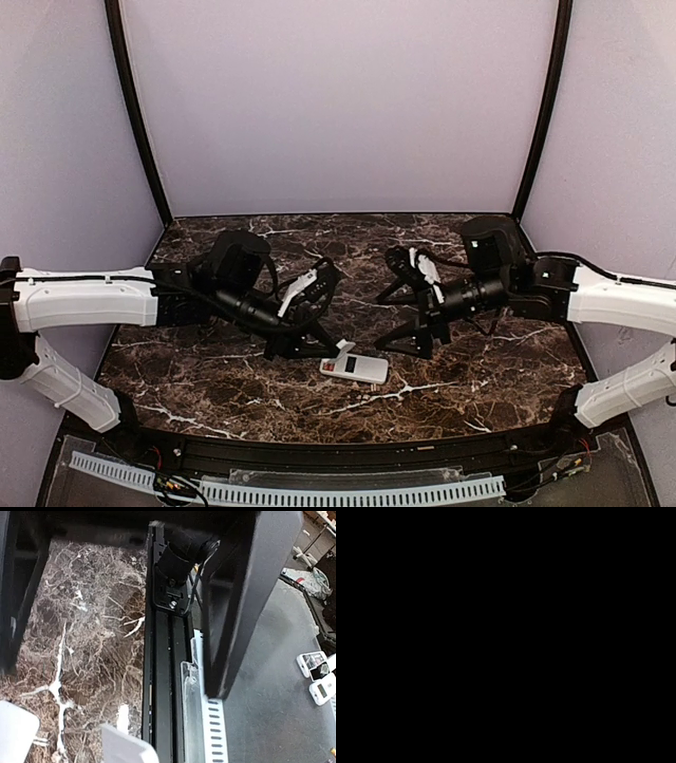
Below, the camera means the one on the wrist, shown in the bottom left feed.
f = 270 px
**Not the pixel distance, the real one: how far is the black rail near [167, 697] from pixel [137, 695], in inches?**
Close to 1.7 inches.

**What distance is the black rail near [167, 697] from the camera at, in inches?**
About 14.1 inches from the camera.

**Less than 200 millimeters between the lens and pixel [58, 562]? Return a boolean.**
False

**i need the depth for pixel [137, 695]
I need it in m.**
About 0.339 meters.

